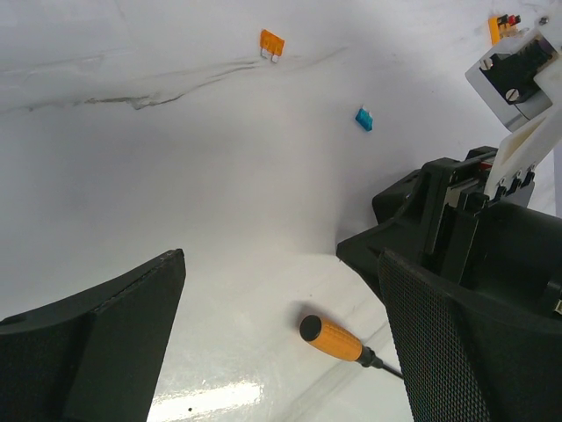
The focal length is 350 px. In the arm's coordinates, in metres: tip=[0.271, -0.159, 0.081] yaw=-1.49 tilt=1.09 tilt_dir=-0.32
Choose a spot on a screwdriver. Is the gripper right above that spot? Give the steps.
Screwdriver: at (320, 333)
Where the gripper would land: (195, 249)
Gap right in the picture: about 0.082 m
Gap up in the picture: about -0.059 m
Picture right, in the arm's axes = (cos(yaw), sin(yaw)) = (cos(-1.49), sin(-1.49)) = (0.081, -0.997)
Picture up, in the arm's axes = (-sin(yaw), cos(yaw)) = (0.997, 0.081)
Move = gap right * picture right + gap up * picture up = 0.082 * (0.081, -0.997) + (-0.059) * (0.997, 0.081) = (-0.052, -0.087) m
New position = tip + move = (0.271, -0.159) + (-0.052, -0.087) = (0.219, -0.246) m
Length of the move = sqrt((-0.052)^2 + (-0.087)^2) = 0.101 m
Lined up (within 0.02 m)? 0.101 >= 0.02, so no
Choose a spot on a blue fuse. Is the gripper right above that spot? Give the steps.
Blue fuse: at (363, 118)
Where the gripper would land: (195, 249)
Gap right in the picture: about 0.152 m
Gap up in the picture: about 0.113 m
Picture right, in the arm's axes = (cos(yaw), sin(yaw)) = (cos(-1.49), sin(-1.49)) = (0.081, -0.997)
Picture up, in the arm's axes = (-sin(yaw), cos(yaw)) = (0.997, 0.081)
Move = gap right * picture right + gap up * picture up = 0.152 * (0.081, -0.997) + 0.113 * (0.997, 0.081) = (0.125, -0.142) m
New position = tip + move = (0.271, -0.159) + (0.125, -0.142) = (0.396, -0.301) m
Length of the move = sqrt(0.125^2 + (-0.142)^2) = 0.189 m
Lined up (within 0.02 m)? 0.189 >= 0.02, so no
